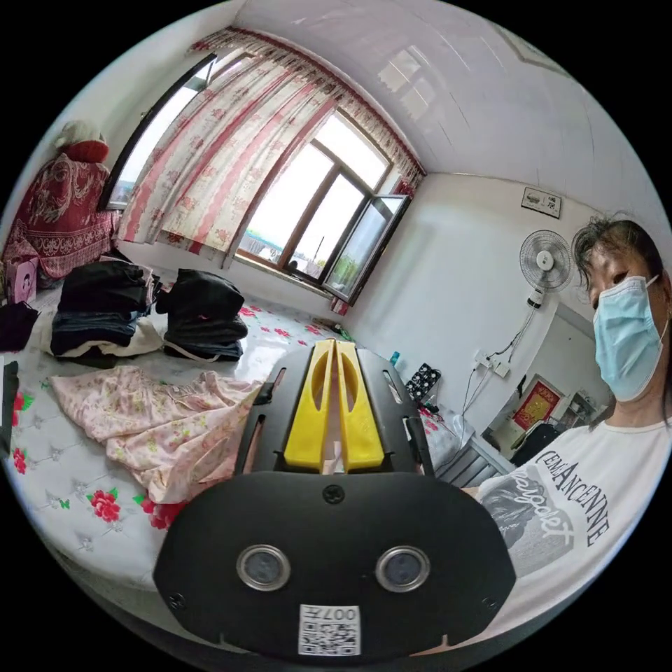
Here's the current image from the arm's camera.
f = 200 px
From where this photo was taken, how far away is point (472, 292)? Roughly is fine.
=> Around 6 ft.
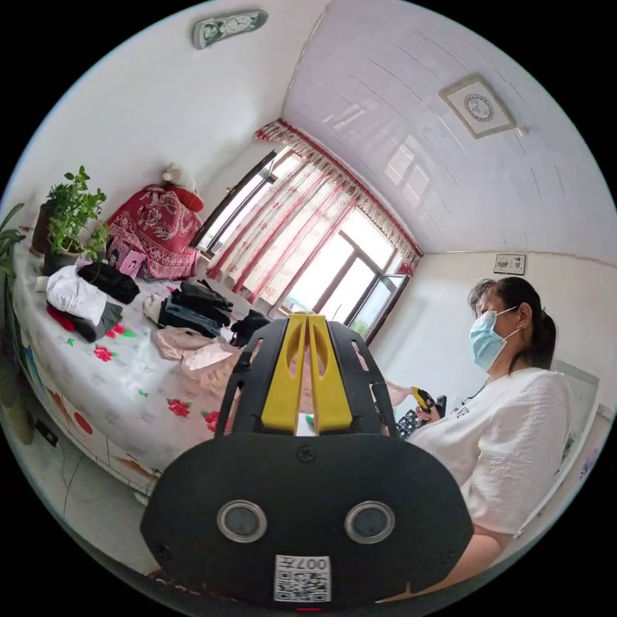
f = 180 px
From where this photo was taken, how far away is point (398, 246)? Roughly is fine.
=> Around 9 ft.
